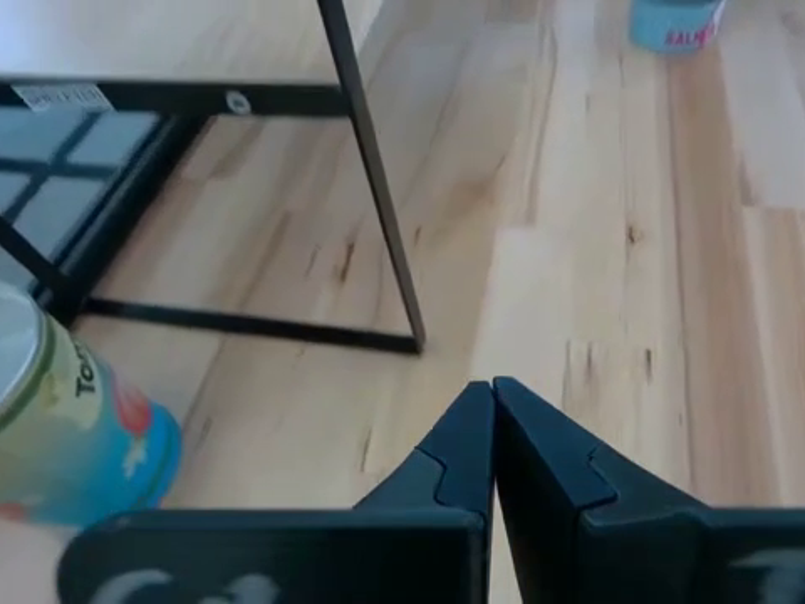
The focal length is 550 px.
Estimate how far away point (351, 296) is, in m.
0.290
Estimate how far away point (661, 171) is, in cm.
31.6
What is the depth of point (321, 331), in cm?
27.8
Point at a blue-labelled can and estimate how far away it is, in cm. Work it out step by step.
Position in the image: (673, 24)
Opposite edges: (631, 26), (716, 26)
Span in pixels = 716 - 631 = 85 px
True span ≈ 5.6 cm
Depth = focal length · true span / span in pixels = 550 · 5.6 / 85 = 36.2 cm
